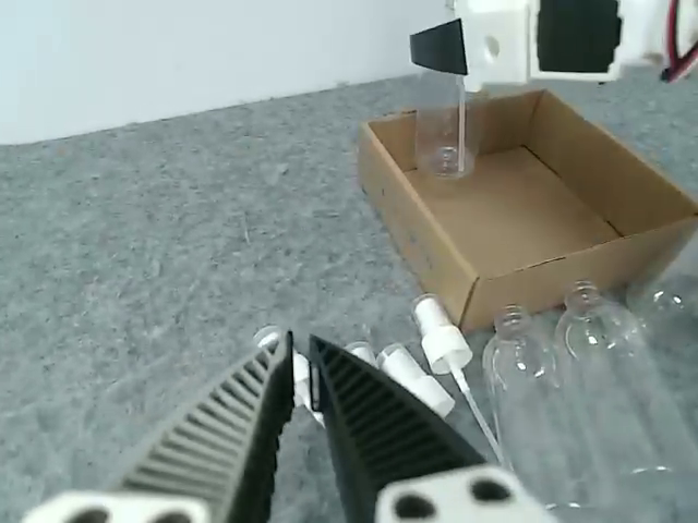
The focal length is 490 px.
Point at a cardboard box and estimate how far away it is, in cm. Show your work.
Pixel: (419, 235)
Edges: (391, 234), (642, 161)
Span in the image = sqrt((642 - 391)**2 + (234 - 161)**2) = 261 px
Actual span ~ 18.3 cm
Distance = focal length * actual span / span in the image = 490 * 18.3 / 261 = 34.4 cm
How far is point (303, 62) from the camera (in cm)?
53.4
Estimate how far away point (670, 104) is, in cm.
48.4
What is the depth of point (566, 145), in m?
0.409
